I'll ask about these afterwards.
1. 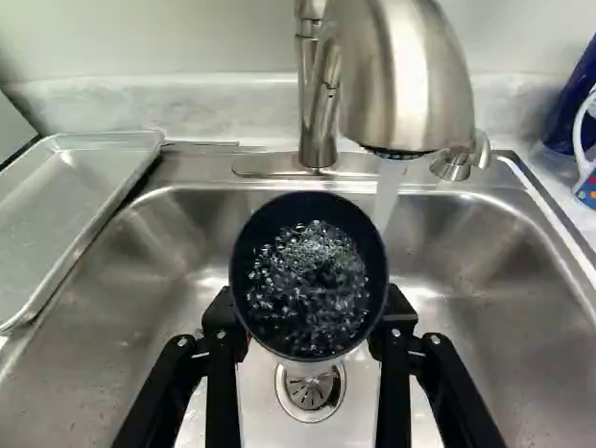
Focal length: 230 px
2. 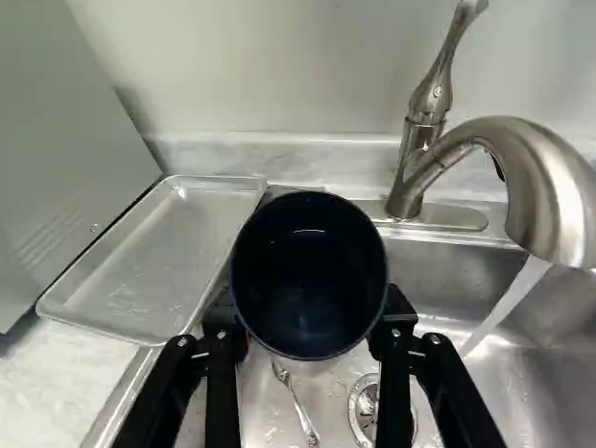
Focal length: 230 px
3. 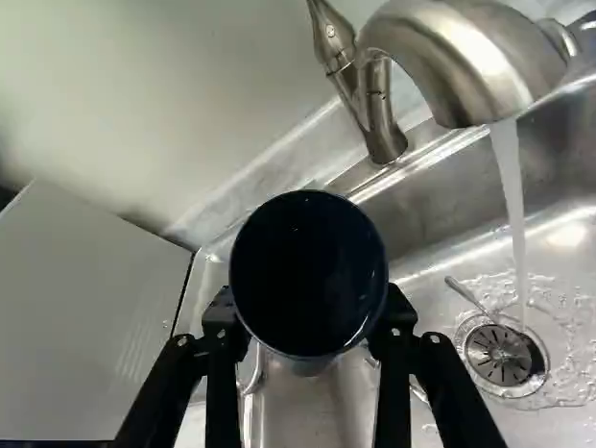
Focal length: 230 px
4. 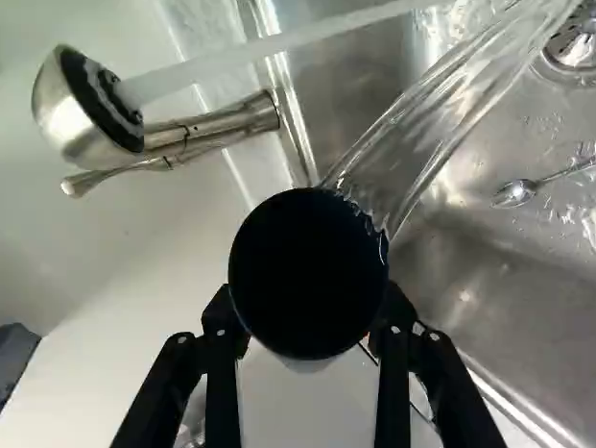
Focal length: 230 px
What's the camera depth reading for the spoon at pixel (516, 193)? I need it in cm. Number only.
30
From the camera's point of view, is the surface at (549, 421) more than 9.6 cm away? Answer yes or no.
yes
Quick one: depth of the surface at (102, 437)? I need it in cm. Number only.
50
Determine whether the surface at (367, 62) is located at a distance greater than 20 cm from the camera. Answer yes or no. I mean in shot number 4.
yes
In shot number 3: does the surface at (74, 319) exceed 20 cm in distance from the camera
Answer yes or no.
yes
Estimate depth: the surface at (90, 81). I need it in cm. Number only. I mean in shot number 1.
38
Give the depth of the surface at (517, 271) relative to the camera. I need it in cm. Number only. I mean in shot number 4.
28
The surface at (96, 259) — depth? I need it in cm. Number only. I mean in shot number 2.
37
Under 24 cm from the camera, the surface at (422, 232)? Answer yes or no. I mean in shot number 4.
no
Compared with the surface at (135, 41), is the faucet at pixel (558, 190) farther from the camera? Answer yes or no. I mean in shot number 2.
no
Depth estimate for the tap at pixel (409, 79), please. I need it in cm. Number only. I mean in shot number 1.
8
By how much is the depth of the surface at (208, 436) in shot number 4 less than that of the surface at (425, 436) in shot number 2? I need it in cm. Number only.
25
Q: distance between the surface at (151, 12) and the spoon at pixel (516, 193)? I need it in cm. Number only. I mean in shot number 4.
57
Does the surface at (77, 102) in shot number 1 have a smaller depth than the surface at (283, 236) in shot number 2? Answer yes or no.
no
